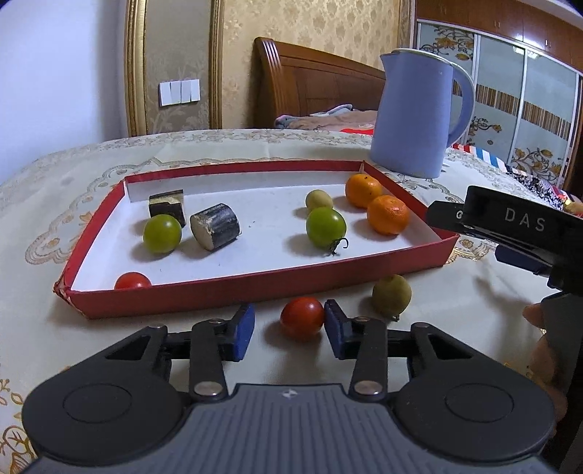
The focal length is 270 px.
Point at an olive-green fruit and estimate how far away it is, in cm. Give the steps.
Location: (392, 294)
Edge pixels: (378, 313), (403, 277)
Apparent size = √((403 - 378)² + (313 - 277)²) = 44 px
Real size ≈ 2.9 cm
Depth = focal length · real size / apparent size = 270 · 2.9 / 44 = 17.8 cm
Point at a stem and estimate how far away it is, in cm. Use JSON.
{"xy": [335, 245], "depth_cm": 22.9}
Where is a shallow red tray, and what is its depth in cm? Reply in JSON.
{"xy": [254, 287], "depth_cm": 16.9}
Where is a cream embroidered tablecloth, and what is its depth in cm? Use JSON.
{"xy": [73, 175], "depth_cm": 38.1}
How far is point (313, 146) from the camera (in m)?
0.530
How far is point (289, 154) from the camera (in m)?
0.471
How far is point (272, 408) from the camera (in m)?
0.054
